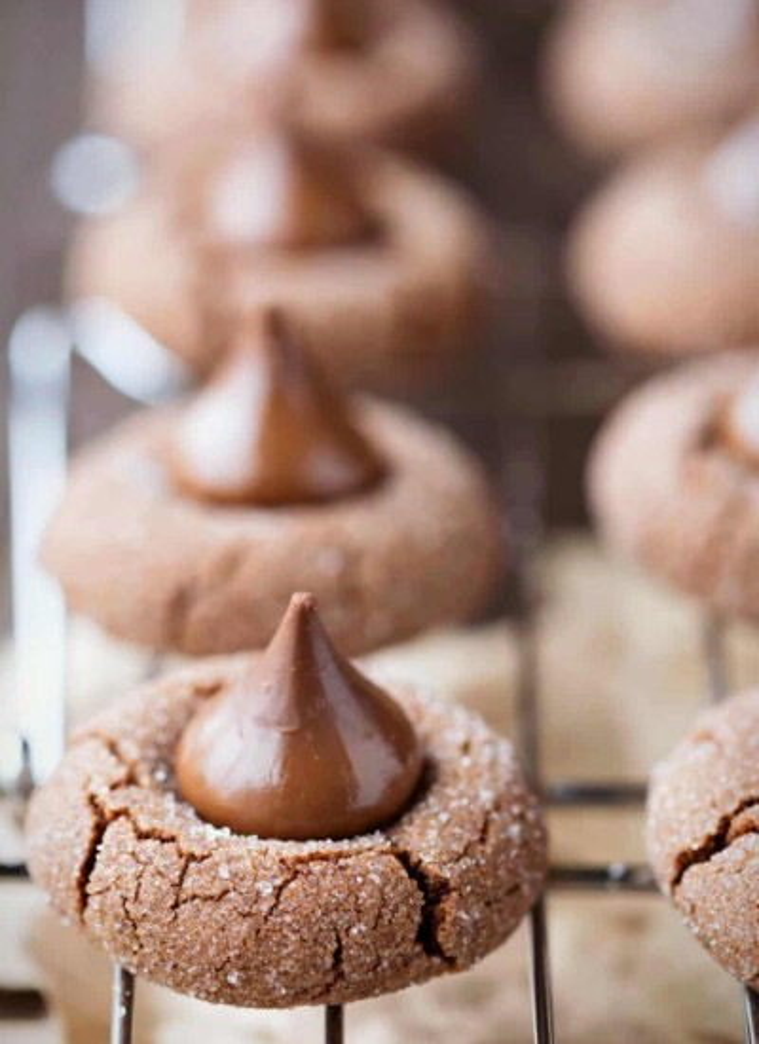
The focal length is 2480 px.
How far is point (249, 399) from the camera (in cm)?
26.7
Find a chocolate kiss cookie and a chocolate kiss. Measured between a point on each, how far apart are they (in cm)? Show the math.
Chocolate kiss cookie: at (289, 885), depth ≈ 21.6 cm
Chocolate kiss: at (300, 745), depth ≈ 22.1 cm
Offset across the image ≈ 1.2 cm
Depth offset = 22.1 − 21.6 = 0.5 cm
Distance = √(offset across the image² + depth offset²) = √(1.2² + 0.5²) = 1.3 cm
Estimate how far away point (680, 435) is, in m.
0.28
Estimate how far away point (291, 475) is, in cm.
26.8
